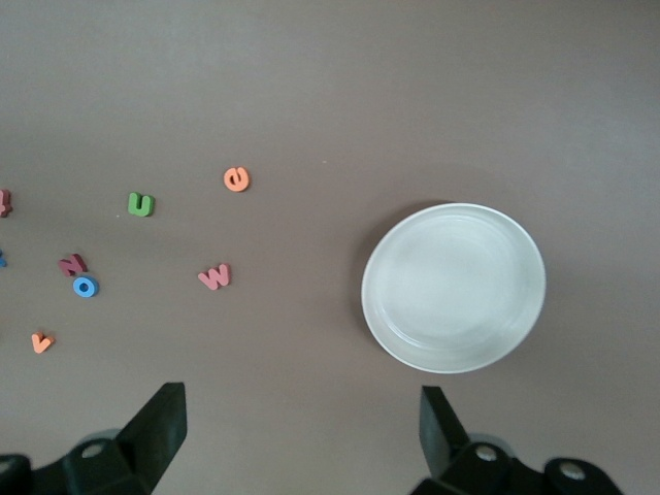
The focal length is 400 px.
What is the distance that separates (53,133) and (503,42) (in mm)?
477

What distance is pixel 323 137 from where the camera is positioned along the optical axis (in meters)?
0.418

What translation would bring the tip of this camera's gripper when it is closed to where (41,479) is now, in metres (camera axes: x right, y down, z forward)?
(-0.064, -0.001, -0.062)

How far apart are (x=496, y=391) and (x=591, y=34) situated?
0.403 m

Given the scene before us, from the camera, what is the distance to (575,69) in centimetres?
39.4

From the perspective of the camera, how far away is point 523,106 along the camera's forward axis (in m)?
0.404

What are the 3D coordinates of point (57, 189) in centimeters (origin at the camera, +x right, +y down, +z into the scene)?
(-30.7, -6.7, 44.1)

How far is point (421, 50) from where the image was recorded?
15.49 inches

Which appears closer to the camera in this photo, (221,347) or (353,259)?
(353,259)

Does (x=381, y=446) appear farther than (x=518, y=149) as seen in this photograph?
Yes

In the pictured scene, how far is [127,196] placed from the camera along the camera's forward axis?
0.441 metres

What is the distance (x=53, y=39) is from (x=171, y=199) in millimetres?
193

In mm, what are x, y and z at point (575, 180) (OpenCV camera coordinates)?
(259, -73, 422)

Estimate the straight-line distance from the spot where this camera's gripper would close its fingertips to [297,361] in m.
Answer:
0.336

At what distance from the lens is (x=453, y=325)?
46.6cm

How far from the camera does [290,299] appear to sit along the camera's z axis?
0.468m

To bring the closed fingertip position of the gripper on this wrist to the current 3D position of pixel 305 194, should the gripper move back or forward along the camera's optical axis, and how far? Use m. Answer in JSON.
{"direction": "forward", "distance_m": 0.271}

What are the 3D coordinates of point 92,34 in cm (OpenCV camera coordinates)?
(-24.2, -21.7, 39.9)

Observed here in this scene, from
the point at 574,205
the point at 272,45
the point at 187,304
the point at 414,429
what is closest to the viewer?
the point at 272,45

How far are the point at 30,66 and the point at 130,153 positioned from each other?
0.128 metres

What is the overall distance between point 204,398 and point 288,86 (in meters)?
0.390

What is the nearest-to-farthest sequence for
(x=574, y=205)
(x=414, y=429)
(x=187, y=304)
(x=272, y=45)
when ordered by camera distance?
(x=272, y=45) → (x=574, y=205) → (x=187, y=304) → (x=414, y=429)

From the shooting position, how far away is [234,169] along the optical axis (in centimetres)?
42.5

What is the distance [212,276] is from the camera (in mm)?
458

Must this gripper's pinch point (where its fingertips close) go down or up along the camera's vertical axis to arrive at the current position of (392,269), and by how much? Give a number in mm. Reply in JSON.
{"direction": "up", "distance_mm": 37}

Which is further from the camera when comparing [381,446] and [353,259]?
[381,446]

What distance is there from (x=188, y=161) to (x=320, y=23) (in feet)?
0.643
